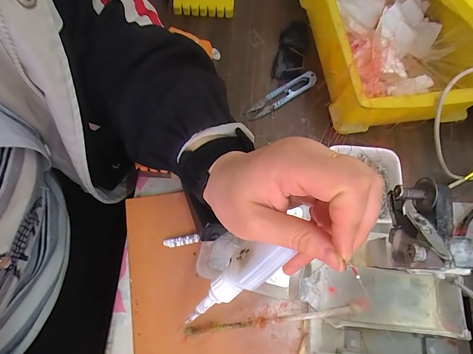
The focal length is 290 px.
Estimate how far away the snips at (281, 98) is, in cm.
36.4
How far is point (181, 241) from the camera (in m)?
0.30
